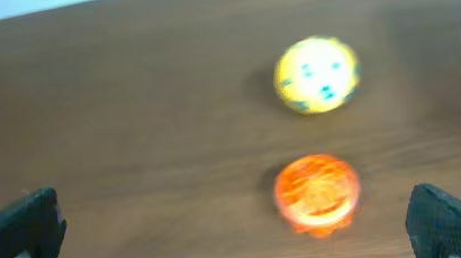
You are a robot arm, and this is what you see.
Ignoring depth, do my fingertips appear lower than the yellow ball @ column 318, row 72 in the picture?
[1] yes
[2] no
1
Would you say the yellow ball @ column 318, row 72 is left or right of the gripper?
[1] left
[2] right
2
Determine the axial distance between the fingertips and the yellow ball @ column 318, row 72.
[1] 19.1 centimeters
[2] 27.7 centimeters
1
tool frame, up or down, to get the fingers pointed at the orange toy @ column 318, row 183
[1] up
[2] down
2
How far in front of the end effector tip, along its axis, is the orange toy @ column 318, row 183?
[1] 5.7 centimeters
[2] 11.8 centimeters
2
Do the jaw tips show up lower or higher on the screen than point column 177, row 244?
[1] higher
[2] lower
1
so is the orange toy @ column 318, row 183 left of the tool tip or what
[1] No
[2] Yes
1
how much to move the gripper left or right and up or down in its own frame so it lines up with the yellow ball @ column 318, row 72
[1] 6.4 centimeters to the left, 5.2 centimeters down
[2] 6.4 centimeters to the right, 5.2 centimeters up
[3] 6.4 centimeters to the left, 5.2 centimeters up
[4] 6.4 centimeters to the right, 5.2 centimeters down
4
